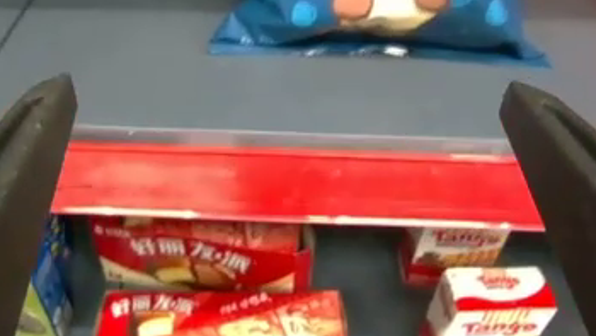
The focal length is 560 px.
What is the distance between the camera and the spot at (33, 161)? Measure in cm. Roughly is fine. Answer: 9 centimetres
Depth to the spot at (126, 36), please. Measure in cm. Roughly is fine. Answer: 34 centimetres
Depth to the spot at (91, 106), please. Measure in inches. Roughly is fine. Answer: 12 inches
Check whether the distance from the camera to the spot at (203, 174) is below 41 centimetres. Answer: yes
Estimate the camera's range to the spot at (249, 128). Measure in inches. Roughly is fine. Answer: 12 inches
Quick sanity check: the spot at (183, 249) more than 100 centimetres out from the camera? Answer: no
